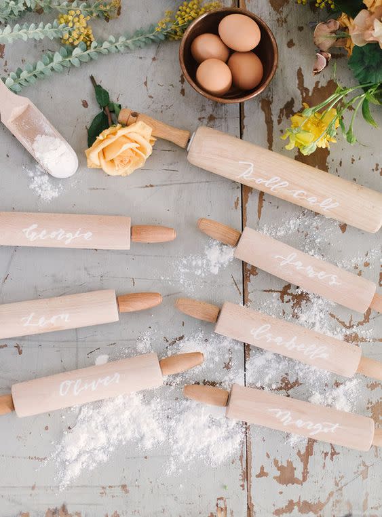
Is the copper bowl more than 0.2 m wide, edge to edge?
A) No
B) Yes
-> A
Width of the yellow rose please.
A) 0.091 m
B) 0.043 m
-> A
How wide should I open the fingers to get around the rolling pin handle @ (155,127)?
-> 0.022 m
To pick up the brown egg @ (239,32), how wide is it across?
A) 0.021 m
B) 0.010 m
C) 0.101 m
D) 0.046 m
-> D
